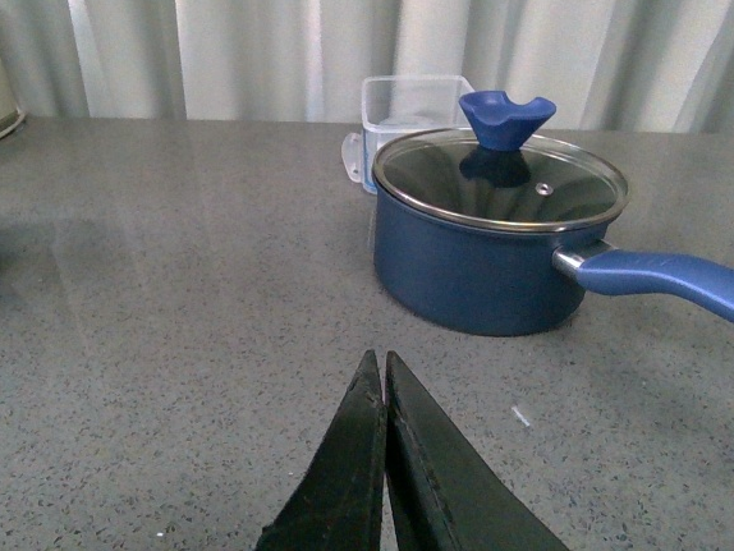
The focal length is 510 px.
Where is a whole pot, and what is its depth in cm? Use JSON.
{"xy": [491, 247], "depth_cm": 30.1}
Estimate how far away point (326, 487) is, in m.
0.065
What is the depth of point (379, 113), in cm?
71.6
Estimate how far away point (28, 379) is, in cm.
31.0
